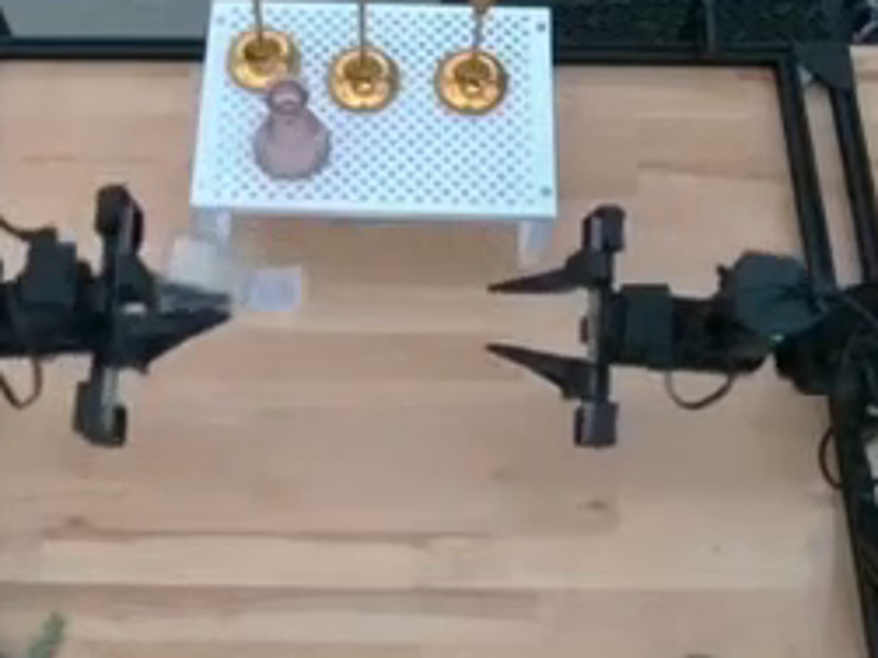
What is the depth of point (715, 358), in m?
0.834
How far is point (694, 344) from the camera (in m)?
0.828
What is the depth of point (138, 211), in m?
0.836
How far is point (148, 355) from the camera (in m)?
0.786
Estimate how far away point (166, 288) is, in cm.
77.2
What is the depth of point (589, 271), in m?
0.827
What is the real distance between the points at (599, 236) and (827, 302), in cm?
16.3
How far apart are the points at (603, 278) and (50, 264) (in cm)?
40.0
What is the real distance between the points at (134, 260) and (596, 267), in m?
0.340
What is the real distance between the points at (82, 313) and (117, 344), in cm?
3.6
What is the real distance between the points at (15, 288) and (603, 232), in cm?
42.7
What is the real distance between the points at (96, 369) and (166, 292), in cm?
7.1
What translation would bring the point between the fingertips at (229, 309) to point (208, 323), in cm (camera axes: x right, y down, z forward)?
-1.4, 0.9, -0.5
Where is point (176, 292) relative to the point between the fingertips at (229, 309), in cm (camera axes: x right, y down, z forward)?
-3.6, -1.2, -0.1
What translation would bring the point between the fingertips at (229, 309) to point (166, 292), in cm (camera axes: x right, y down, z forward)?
-4.3, -1.2, -0.2
